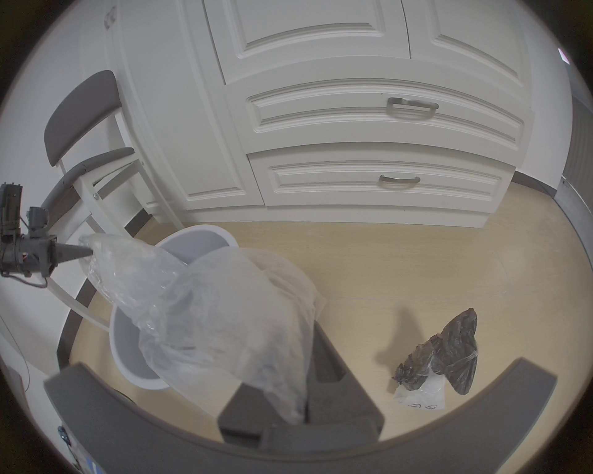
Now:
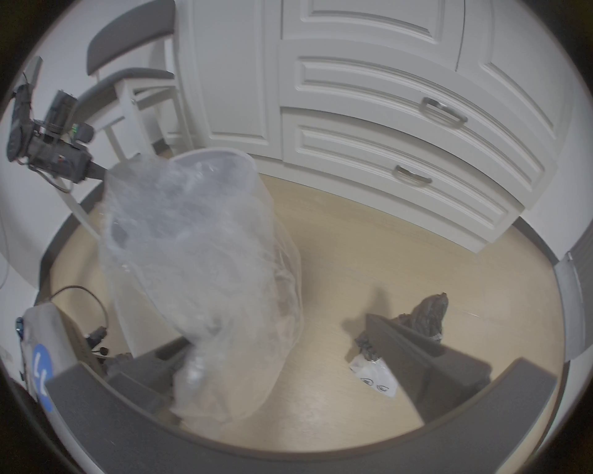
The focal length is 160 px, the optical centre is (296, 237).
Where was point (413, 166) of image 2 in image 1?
[396, 171]
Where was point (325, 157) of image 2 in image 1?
[306, 190]
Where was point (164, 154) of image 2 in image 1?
[148, 225]
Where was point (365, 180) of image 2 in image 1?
[352, 200]
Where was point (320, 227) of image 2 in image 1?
[322, 264]
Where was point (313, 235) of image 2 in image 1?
[318, 275]
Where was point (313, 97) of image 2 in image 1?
[275, 135]
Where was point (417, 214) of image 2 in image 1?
[414, 214]
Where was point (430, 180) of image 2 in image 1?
[418, 179]
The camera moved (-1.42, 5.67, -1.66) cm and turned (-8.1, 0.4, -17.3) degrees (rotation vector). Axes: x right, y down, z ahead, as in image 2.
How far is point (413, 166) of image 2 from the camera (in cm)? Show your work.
Same point in image 1: (396, 171)
Lens distortion: too large to triangulate
Depth: about 34.1 cm
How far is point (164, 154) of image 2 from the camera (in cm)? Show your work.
Same point in image 1: (148, 225)
Lens distortion: too large to triangulate
Depth: about 80.8 cm
